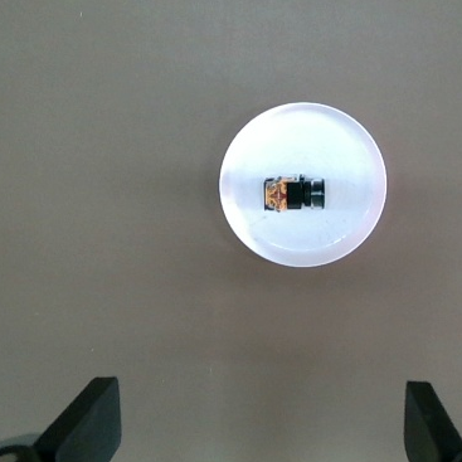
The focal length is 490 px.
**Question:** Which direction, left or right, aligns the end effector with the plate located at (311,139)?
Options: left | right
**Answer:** right

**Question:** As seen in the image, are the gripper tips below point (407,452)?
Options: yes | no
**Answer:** no

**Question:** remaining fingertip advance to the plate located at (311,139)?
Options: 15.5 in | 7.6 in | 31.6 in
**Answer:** 15.5 in

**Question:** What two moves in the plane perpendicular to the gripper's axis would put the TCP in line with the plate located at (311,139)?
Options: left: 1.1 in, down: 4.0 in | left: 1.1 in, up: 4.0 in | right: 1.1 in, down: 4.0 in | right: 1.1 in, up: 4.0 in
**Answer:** right: 1.1 in, up: 4.0 in

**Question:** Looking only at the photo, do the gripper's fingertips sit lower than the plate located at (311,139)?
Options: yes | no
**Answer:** yes

